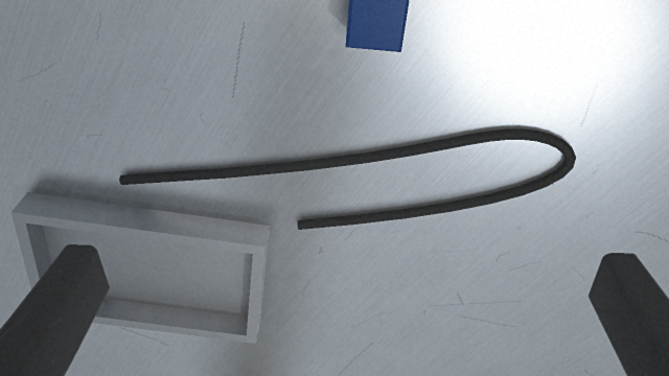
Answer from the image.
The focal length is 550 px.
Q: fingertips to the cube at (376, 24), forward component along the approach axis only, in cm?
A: 11.9 cm or so.
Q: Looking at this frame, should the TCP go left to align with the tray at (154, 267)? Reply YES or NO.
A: YES
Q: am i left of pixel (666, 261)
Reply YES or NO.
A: YES
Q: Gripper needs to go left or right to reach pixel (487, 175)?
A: Hmm, right.
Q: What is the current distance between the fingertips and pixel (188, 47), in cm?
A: Approximately 15.8 cm.
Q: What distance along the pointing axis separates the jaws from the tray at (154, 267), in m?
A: Something like 0.142 m.
